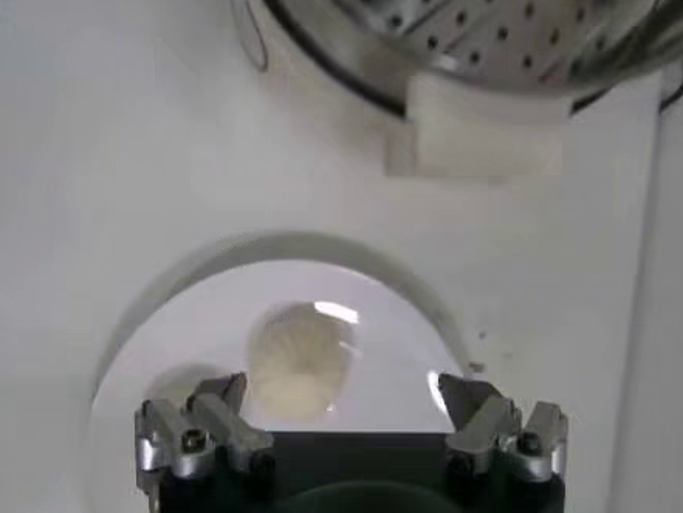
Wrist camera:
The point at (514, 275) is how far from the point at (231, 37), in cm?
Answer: They're about 32.3 cm apart.
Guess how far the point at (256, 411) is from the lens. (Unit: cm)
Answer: Maybe 41.2 cm.
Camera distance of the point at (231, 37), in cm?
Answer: The camera is 42.5 cm from the point at (231, 37).
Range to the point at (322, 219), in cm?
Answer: I'd say 43.3 cm.
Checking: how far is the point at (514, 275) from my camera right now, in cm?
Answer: That's 46.7 cm.
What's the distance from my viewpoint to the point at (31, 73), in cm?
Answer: It's about 39.2 cm away.
